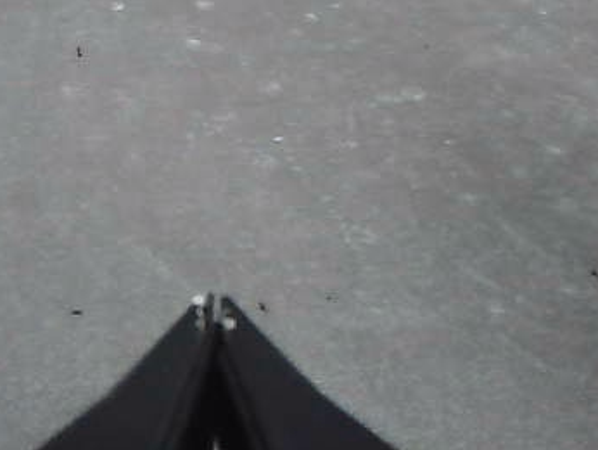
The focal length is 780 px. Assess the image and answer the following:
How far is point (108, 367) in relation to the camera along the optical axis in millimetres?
281

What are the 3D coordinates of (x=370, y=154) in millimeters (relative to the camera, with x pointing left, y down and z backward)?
(-38, -37, -420)

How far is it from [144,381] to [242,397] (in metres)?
0.013

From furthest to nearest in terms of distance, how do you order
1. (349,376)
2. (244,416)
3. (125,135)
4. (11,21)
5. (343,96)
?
1. (11,21)
2. (343,96)
3. (125,135)
4. (349,376)
5. (244,416)

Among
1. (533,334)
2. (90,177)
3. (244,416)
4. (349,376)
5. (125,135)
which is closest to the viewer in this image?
(244,416)

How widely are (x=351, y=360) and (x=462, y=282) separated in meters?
0.069

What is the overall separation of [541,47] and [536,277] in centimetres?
26.5

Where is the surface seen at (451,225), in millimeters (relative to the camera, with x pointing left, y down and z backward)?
(-70, 0, -374)

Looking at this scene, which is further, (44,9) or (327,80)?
(44,9)

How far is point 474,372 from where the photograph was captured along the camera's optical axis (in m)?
0.301

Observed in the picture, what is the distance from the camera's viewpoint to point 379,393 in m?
0.287

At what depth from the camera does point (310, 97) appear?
0.467m

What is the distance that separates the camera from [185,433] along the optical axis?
0.100 meters

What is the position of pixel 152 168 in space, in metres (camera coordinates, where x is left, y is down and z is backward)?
(0.073, -0.028, -0.388)

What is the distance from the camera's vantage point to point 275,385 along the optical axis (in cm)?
10.0

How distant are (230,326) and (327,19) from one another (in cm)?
48.1

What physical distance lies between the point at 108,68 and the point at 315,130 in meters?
0.141

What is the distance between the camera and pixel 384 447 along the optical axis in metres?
0.087

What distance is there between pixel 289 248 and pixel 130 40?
0.782ft

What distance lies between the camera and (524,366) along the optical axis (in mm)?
306

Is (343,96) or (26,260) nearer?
(26,260)

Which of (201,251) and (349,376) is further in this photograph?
(201,251)

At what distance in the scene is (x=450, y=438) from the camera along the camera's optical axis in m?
0.275
